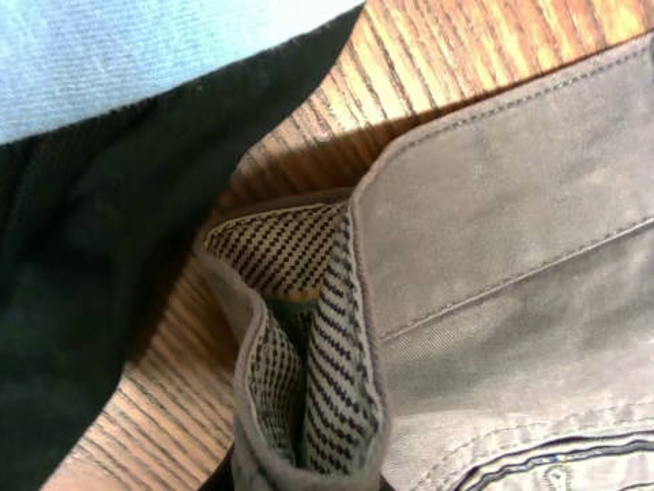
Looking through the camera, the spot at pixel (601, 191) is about 0.117 m away.
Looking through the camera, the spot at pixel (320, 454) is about 0.064 m away.
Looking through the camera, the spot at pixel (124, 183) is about 0.069 m away.
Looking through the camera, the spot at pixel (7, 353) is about 0.072 m away.
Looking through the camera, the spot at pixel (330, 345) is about 0.077 m away.
